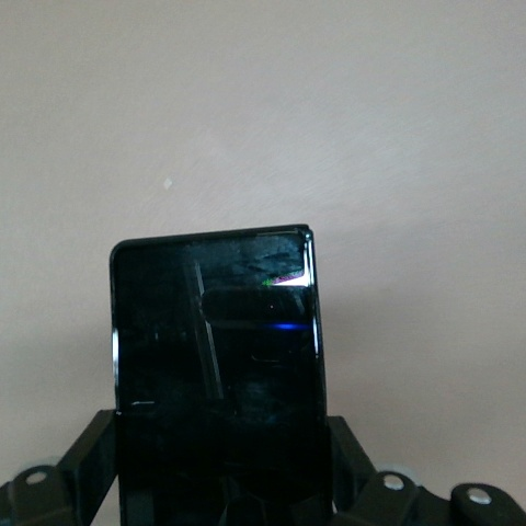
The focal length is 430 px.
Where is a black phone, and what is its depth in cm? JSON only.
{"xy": [221, 430], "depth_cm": 13.6}
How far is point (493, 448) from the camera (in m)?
0.21
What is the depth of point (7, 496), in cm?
10.3
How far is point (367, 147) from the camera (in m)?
0.21
